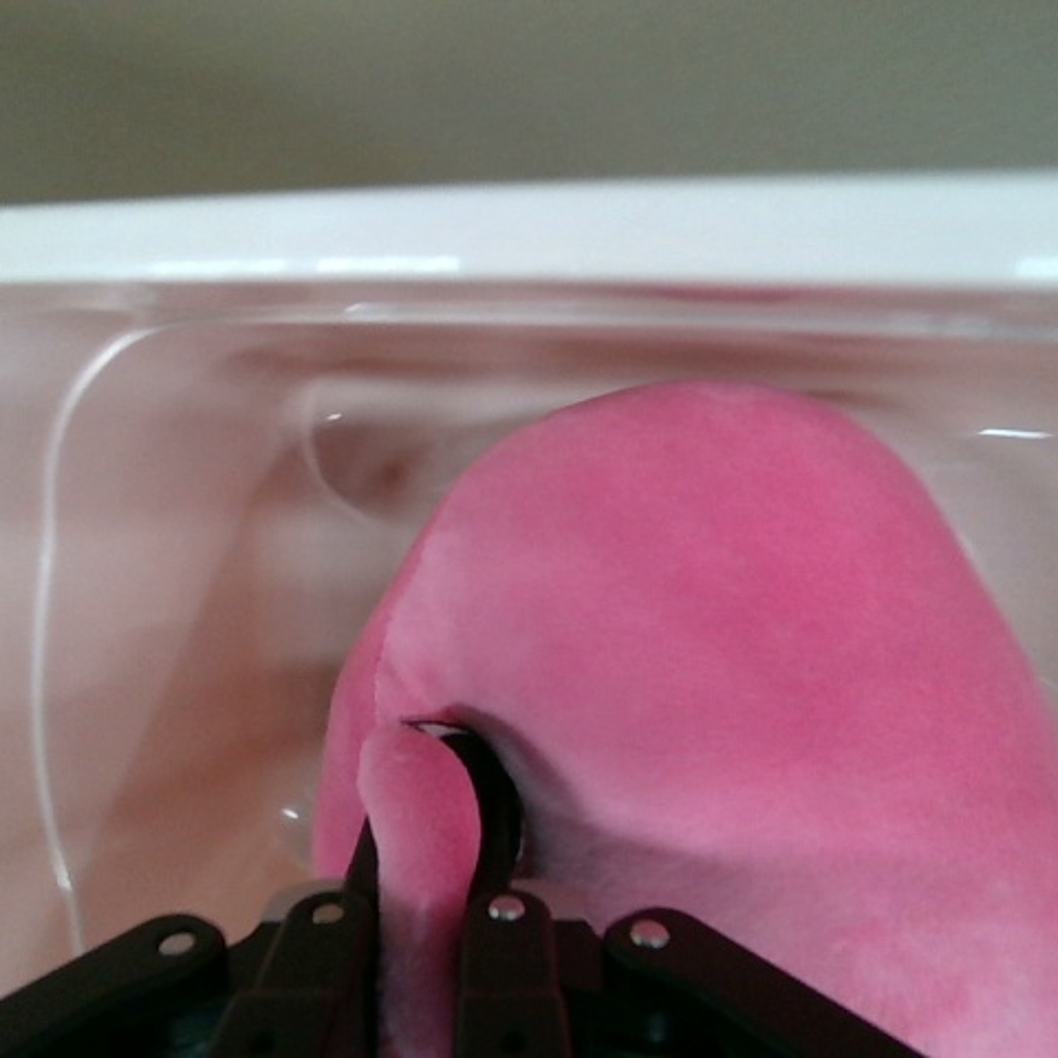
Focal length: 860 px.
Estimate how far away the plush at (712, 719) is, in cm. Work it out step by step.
Real span ≈ 15.7 cm
Edge pixels: (331, 719), (1052, 719)
Span in the image = 1052 − 331 = 721 px
Distance from the camera = focal length × real span / span in the image = 860 × 15.7 / 721 = 18.7 cm
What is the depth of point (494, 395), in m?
0.26
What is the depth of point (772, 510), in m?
0.19
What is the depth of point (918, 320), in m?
0.11
